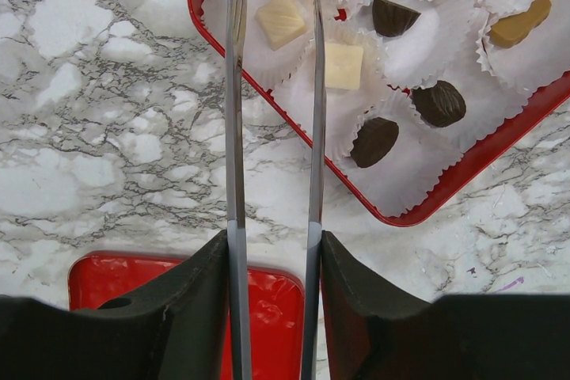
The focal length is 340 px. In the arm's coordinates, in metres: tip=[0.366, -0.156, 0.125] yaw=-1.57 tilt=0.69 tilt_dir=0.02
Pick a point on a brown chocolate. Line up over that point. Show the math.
Brown chocolate: at (439, 104)
Going straight down, the gripper lands at: (283, 193)
Offset right in the picture ≈ 0.101 m
Offset up in the picture ≈ 0.062 m
Picture right, in the arm's axes = (cos(yaw), sin(yaw)) = (cos(-1.57), sin(-1.57)) = (0.001, -1.000)
Picture up, in the arm's axes = (-sin(yaw), cos(yaw)) = (1.000, 0.001)
Move = offset right · picture right + offset up · picture up = 0.101 · (0.001, -1.000) + 0.062 · (1.000, 0.001) = (0.062, -0.101) m
New position = tip + move = (0.366, -0.156) + (0.062, -0.101) = (0.428, -0.257) m
Distance to move = √(0.062² + (-0.101)²) = 0.119 m
Lined up to begin with (within 0.02 m)? 0.119 ≥ 0.02, so no
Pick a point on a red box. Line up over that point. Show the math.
Red box: at (549, 96)
Going straight down, the gripper lands at: (283, 193)
Offset right in the picture ≈ 0.157 m
Offset up in the picture ≈ 0.065 m
Picture right, in the arm's axes = (cos(yaw), sin(yaw)) = (cos(-1.57), sin(-1.57)) = (0.001, -1.000)
Picture up, in the arm's axes = (-sin(yaw), cos(yaw)) = (1.000, 0.001)
Move = offset right · picture right + offset up · picture up = 0.157 · (0.001, -1.000) + 0.065 · (1.000, 0.001) = (0.065, -0.157) m
New position = tip + move = (0.366, -0.156) + (0.065, -0.157) = (0.431, -0.313) m
Distance to move = √(0.065² + (-0.157)²) = 0.170 m
Lined up to begin with (within 0.02 m)? 0.170 ≥ 0.02, so no
